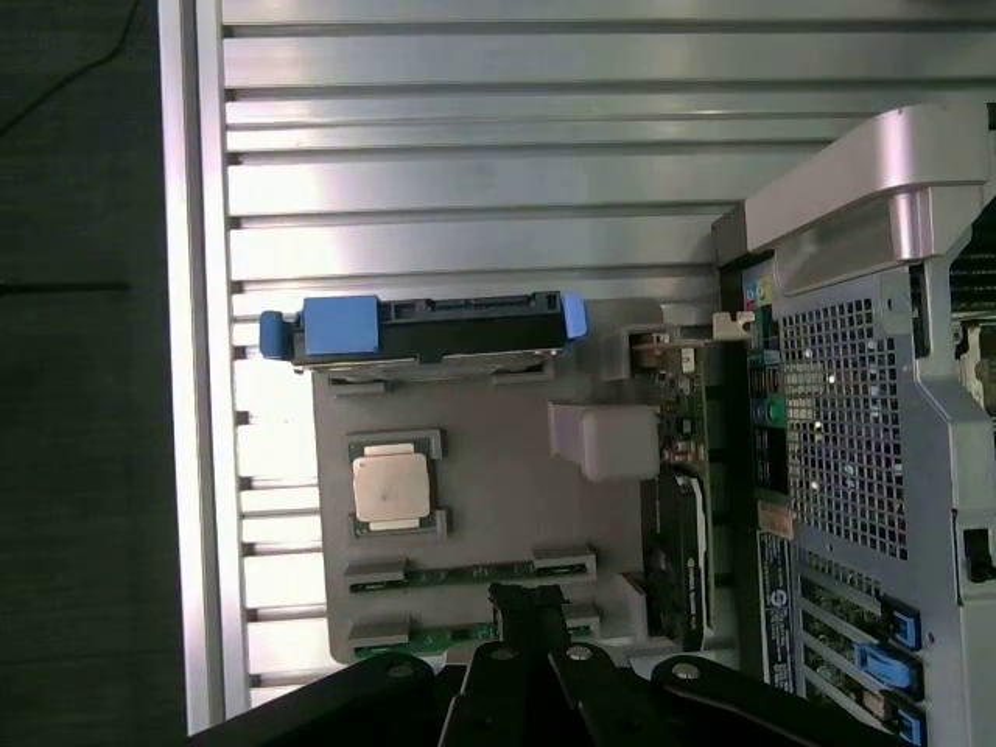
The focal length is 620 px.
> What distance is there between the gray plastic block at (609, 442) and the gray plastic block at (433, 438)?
14.5 cm.
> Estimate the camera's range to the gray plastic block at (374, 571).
34.6 cm.
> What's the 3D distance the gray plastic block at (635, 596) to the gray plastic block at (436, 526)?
12.1 cm.
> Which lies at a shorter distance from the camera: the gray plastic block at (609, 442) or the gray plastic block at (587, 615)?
The gray plastic block at (609, 442).
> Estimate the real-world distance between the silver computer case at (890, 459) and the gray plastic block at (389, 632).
26.9 cm.
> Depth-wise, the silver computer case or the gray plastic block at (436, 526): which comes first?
The silver computer case.
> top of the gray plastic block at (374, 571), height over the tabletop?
3.1 cm.
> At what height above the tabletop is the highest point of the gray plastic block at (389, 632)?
2.9 cm.
